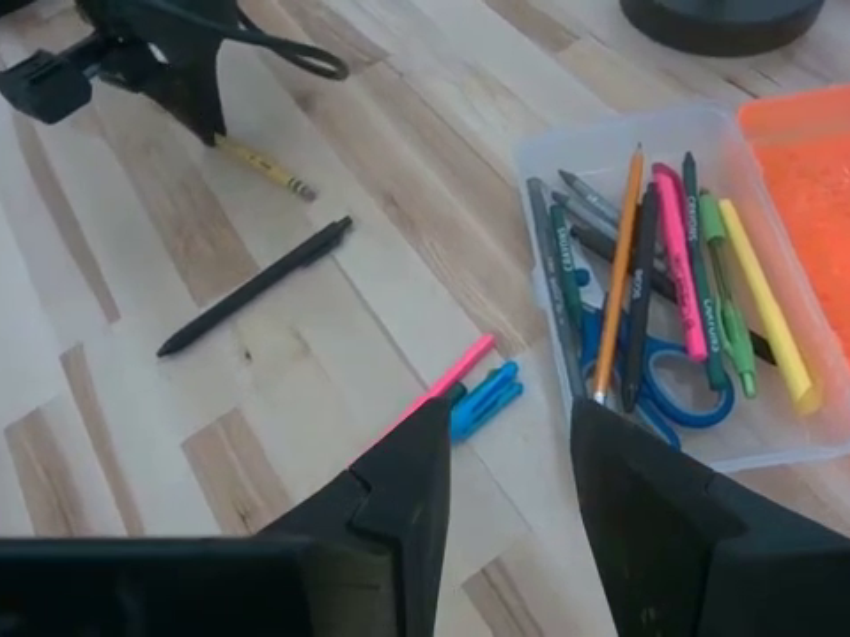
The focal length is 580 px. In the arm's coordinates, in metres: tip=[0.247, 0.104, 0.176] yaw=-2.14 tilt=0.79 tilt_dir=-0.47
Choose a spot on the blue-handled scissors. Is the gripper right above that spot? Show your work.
Blue-handled scissors: pixel (666, 384)
Spot straight below the gripper: (513, 520)
Error right in the picture ≈ 0.084 m
Error up in the picture ≈ 0.068 m
Picture right, in the arm's axes = (cos(yaw), sin(yaw)) = (cos(-2.14), sin(-2.14)) = (-0.539, -0.842)
Picture up, in the arm's axes = (-sin(yaw), cos(yaw)) = (0.842, -0.539)
Move = error right × picture right + error up × picture up = 0.084 × (-0.539, -0.842) + 0.068 × (0.842, -0.539) = (0.012, -0.107) m
New position = tip + move = (0.247, 0.104) + (0.012, -0.107) = (0.259, -0.003) m
Distance to move = √(0.012² + (-0.107)²) = 0.108 m
Lined up (within 0.02 m)? 0.108 ≥ 0.02, so no
